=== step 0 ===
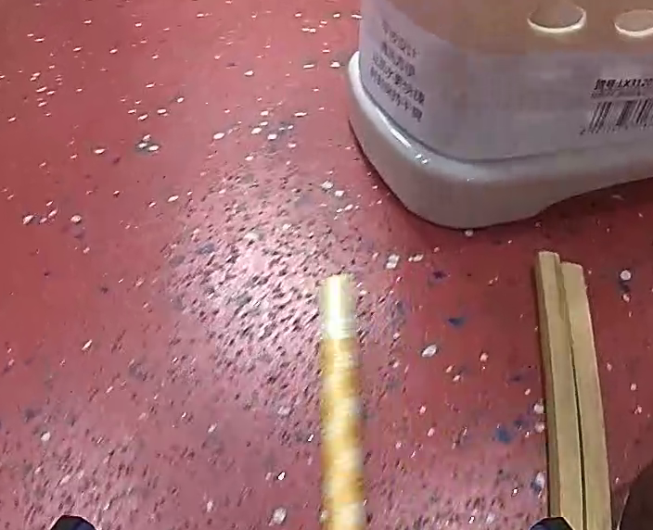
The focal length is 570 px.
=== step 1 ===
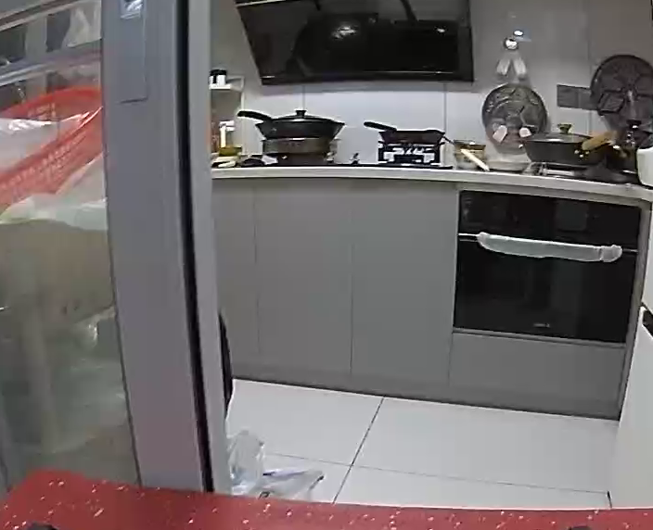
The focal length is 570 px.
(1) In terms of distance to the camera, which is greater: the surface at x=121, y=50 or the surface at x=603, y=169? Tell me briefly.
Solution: Farther: the surface at x=603, y=169
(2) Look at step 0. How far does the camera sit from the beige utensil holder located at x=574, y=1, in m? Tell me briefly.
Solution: Maybe 0.11 m.
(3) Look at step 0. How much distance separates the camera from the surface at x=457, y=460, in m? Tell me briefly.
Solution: Close to 0.12 m.
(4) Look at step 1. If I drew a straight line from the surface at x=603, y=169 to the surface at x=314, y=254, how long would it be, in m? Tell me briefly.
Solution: It comes to 1.01 m.
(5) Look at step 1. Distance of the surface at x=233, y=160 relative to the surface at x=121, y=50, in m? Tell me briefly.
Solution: Roughly 1.84 m.
